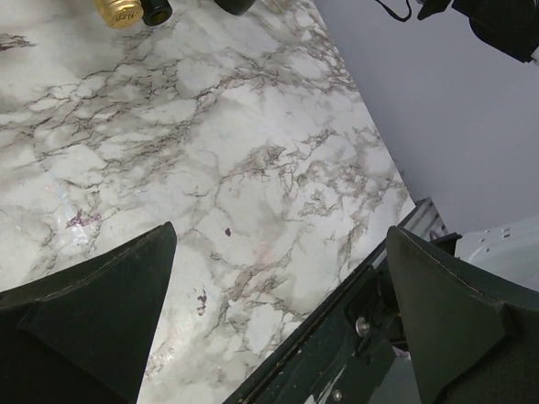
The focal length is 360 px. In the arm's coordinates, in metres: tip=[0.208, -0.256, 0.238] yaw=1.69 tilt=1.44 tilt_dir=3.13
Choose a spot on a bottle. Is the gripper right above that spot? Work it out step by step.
Bottle: pixel (116, 1)
Where the gripper would land: (103, 310)
Error right in the picture ≈ -0.079 m, ignoring height (the point only appears right of the landing spot because of the viewpoint)
Error up in the picture ≈ 0.168 m
Picture right, in the arm's axes = (cos(yaw), sin(yaw)) = (cos(1.69), sin(1.69)) = (-0.119, 0.993)
Picture up, in the arm's axes = (-sin(yaw), cos(yaw)) = (-0.993, -0.119)
Move = error right × picture right + error up × picture up = -0.079 × (-0.119, 0.993) + 0.168 × (-0.993, -0.119) = (-0.157, -0.098) m
Goal = tip + move = (0.208, -0.256) + (-0.157, -0.098) = (0.051, -0.354) m
Length of the move = √((-0.157)² + (-0.098)²) = 0.185 m
Lined up (within 0.02 m)? 0.185 ≥ 0.02, so no
